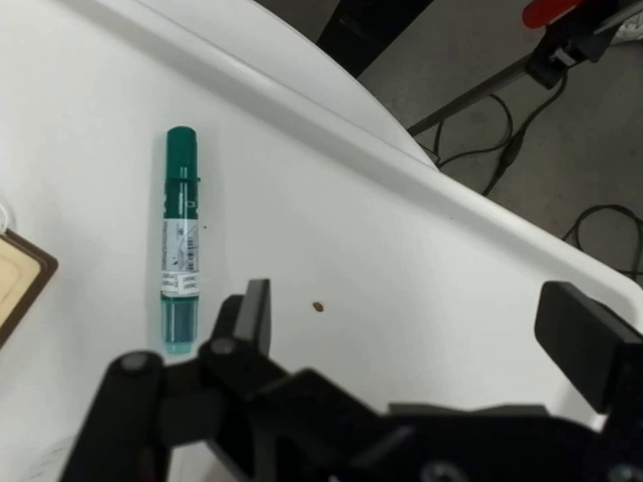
Query: What's the depth to the spot seen at (295, 234) in centimetres?
Result: 32 centimeters.
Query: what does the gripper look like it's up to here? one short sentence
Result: it seems to be getting ready to pick something up off the white surface.
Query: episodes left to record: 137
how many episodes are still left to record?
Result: 137 episodes
Query: Tell me if the spot at pixel (611, 128) is beyond 290 centimeters from the camera. (Y/N)
Result: N
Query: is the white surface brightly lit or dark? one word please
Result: bright
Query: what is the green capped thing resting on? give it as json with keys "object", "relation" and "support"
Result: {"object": "green marker", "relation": "on", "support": "white surface"}
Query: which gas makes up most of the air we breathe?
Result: nitrogen
